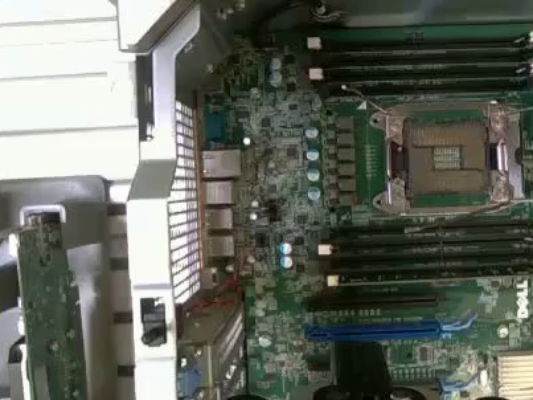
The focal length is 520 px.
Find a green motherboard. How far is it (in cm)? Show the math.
Pixel: (311, 118)
Opposite edges: (423, 28), (430, 387)
Apparent size = sqrt((430 - 423)^2 + (387 - 28)^2) = 359 px
Physical size: about 24.6 cm
Distance = focal length * physical size / apparent size = 520 * 24.6 / 359 = 35.6 cm
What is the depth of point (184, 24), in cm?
22.0
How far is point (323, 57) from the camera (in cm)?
34.4
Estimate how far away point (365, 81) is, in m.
0.353
